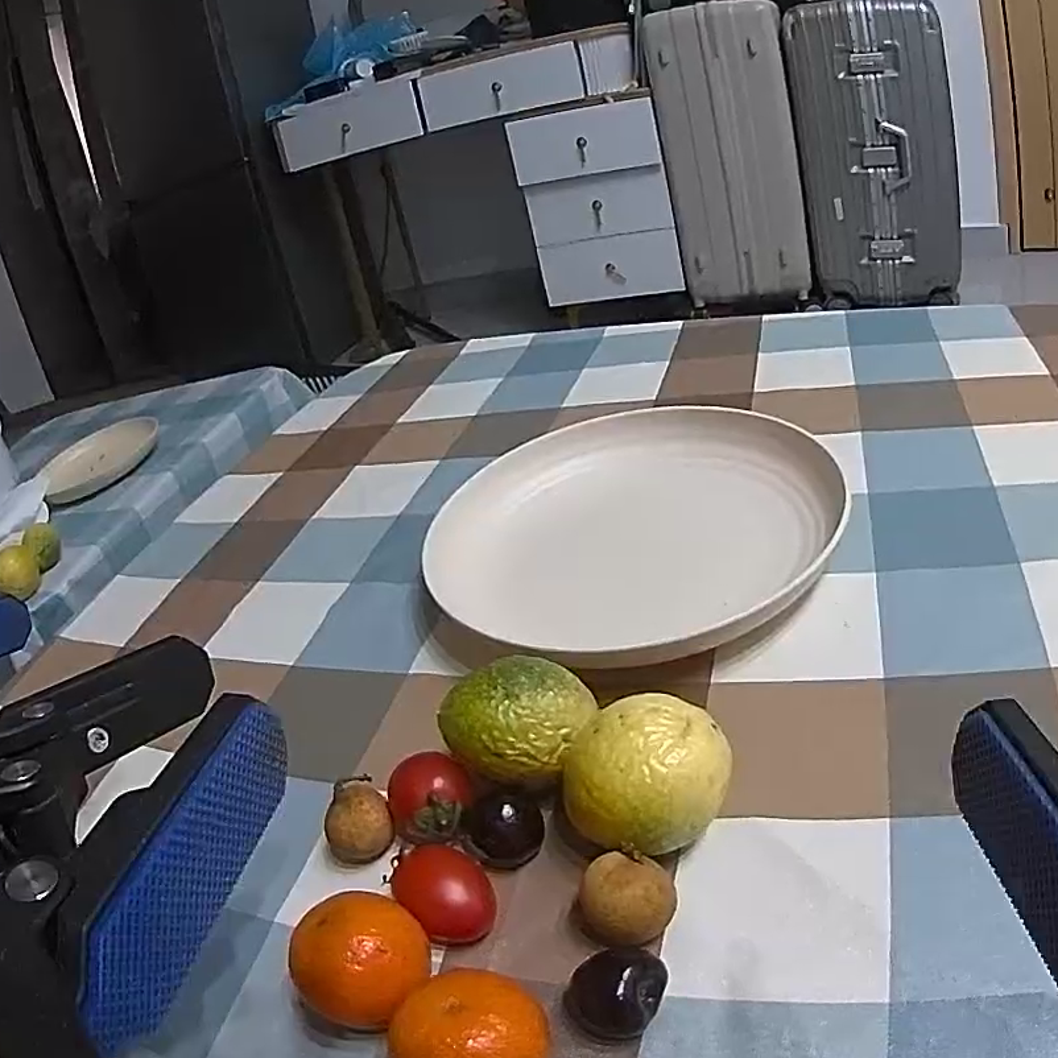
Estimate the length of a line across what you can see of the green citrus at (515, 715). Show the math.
Real size ≈ 4.6 cm
Edges: (478, 779), (547, 660)
Size in the image = √((547 − 478)² + (779 − 660)²) = 138 px
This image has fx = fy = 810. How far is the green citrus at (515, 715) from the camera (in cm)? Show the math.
Distance = focal length × real size / size in the image = 810 × 4.6 / 138 = 27.0 cm
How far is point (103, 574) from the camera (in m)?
0.706
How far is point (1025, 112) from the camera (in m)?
1.890
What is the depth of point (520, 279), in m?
2.387
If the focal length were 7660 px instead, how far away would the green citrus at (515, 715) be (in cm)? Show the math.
Distance = focal length × real size / size in the image = 7660 × 4.6 / 138 = 255.3 cm
